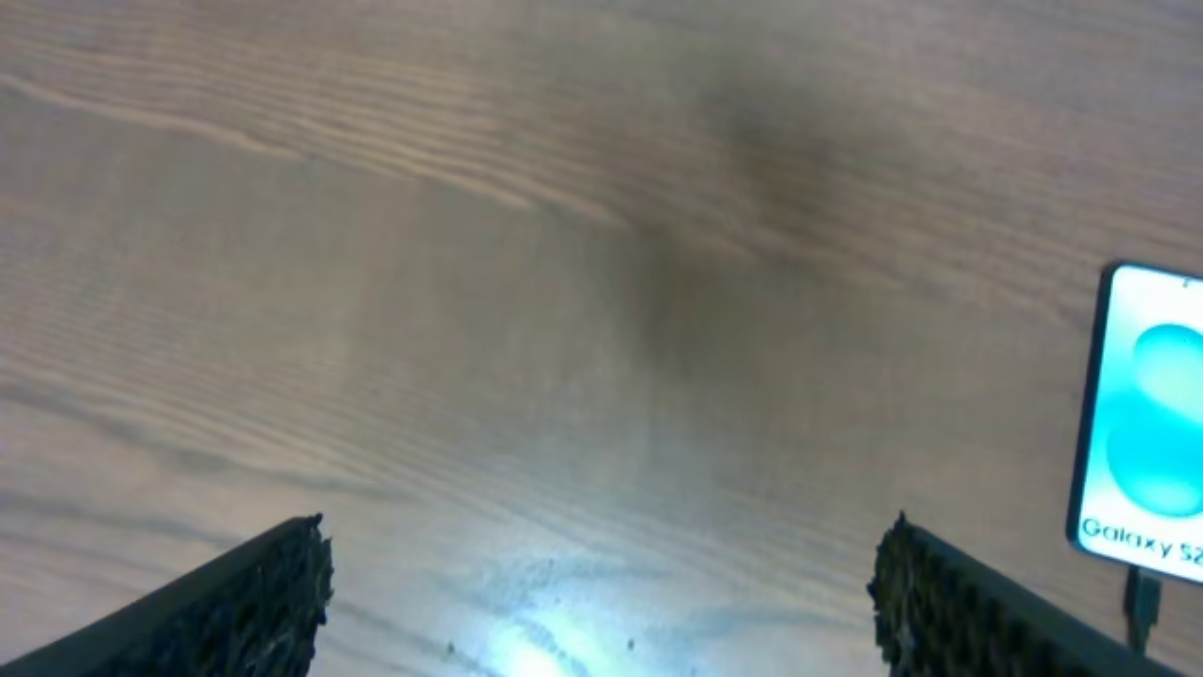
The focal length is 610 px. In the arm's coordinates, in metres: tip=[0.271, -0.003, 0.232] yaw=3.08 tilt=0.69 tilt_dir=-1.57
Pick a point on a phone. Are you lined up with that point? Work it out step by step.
Phone: at (1134, 523)
Where the gripper would land, going straight down: (624, 505)
Offset right in the picture ≈ 0.258 m
Offset up in the picture ≈ -0.007 m
Picture right, in the arm's axes = (cos(yaw), sin(yaw)) = (cos(3.08), sin(3.08)) = (-0.998, 0.062)
Picture up, in the arm's axes = (-sin(yaw), cos(yaw)) = (-0.062, -0.998)
Move = offset right * picture right + offset up * picture up = 0.258 * (-0.998, 0.062) + (-0.007) * (-0.062, -0.998) = (-0.257, 0.023) m
New position = tip + move = (0.271, -0.003) + (-0.257, 0.023) = (0.014, 0.020) m
Distance to move = sqrt((-0.257)^2 + 0.023^2) = 0.258 m
Lined up (within 0.02 m)? 0.258 >= 0.02, so no
